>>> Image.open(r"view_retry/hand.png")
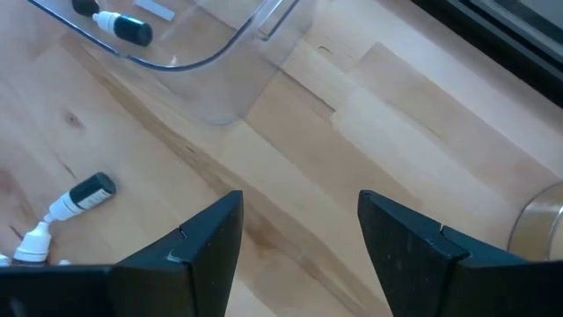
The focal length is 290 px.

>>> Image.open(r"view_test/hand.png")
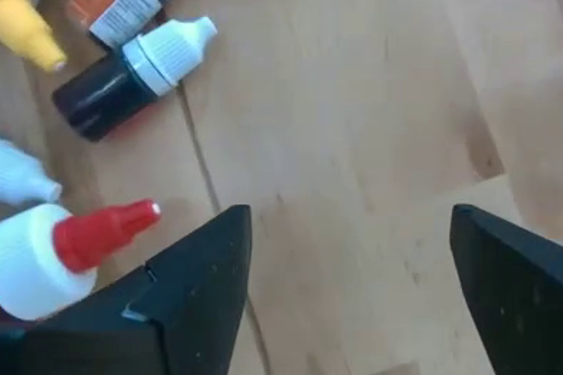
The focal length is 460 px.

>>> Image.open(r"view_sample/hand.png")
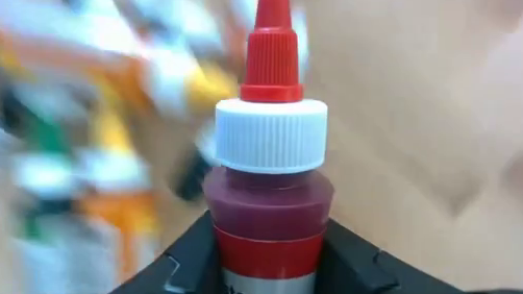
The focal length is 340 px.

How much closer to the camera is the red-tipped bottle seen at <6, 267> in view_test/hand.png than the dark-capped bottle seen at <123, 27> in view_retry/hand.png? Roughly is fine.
12 cm.
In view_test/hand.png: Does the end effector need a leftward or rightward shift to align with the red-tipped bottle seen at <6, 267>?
Left.
